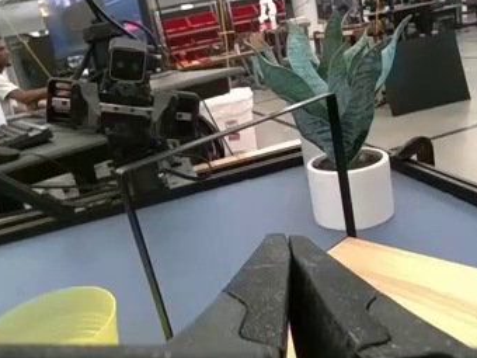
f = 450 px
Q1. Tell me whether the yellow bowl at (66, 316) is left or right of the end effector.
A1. left

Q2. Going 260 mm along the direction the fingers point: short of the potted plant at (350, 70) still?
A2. yes

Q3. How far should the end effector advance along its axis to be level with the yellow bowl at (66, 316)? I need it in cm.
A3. 26.5

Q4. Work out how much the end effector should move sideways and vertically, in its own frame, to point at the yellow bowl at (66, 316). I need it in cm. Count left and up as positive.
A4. [18.1, -22.5]

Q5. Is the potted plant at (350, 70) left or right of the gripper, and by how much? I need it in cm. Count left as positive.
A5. -10.8

